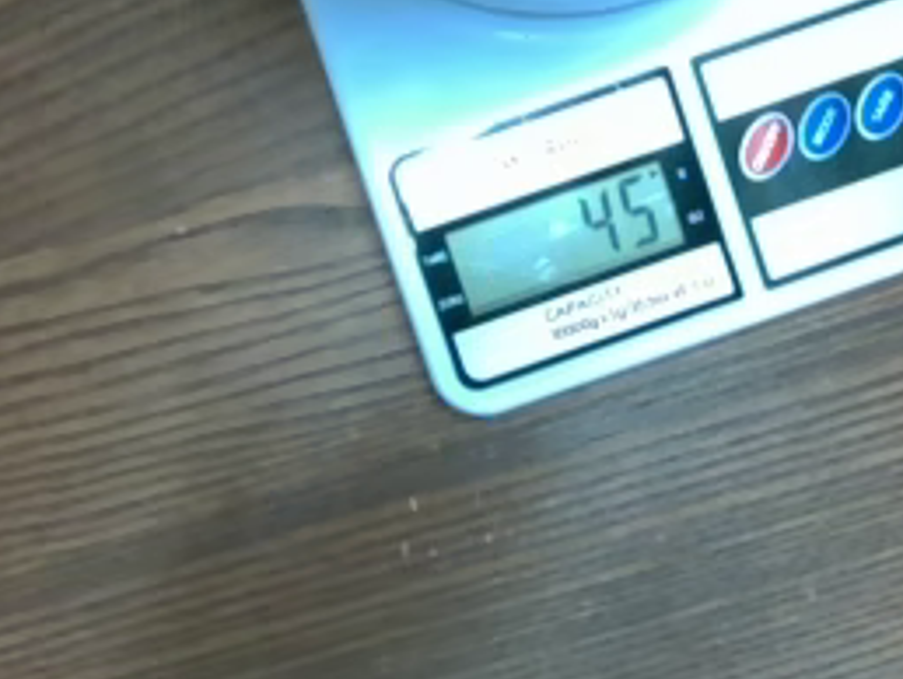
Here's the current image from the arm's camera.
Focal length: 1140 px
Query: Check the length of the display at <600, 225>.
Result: approximately 51 mm
